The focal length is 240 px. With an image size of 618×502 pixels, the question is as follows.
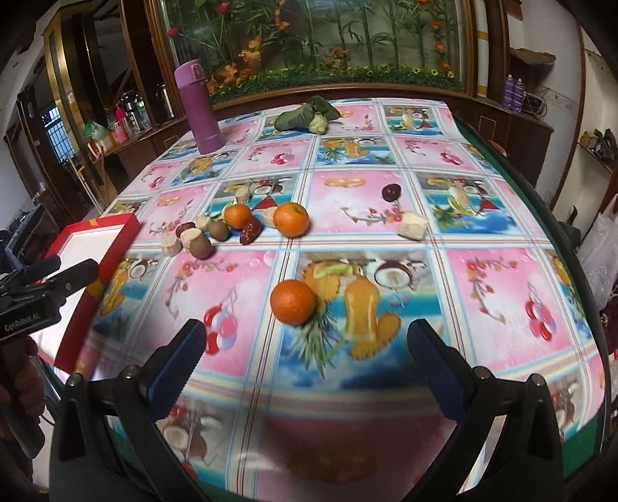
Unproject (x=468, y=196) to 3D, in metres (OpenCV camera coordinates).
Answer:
(0.214, -0.077, 0.254)

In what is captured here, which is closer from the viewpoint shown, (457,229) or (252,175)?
(457,229)

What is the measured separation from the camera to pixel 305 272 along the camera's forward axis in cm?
21.1

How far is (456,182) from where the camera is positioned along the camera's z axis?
0.276 metres

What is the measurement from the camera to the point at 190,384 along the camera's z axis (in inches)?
5.82

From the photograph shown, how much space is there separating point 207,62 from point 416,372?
5.465ft

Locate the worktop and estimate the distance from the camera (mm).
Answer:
[483, 286], 168 mm

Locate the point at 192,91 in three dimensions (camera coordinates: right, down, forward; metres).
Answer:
(-0.234, -0.338, 0.364)

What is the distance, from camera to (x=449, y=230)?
0.719ft

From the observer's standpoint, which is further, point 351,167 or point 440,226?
point 351,167

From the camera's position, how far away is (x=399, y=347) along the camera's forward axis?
0.150m

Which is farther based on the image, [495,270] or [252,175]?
[252,175]

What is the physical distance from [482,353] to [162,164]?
2.219 feet

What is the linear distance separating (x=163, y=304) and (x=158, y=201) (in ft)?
0.815

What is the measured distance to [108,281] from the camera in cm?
24.0

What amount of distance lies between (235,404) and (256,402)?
16 mm

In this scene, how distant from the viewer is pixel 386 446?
0.339 feet

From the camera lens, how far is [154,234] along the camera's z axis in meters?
0.293
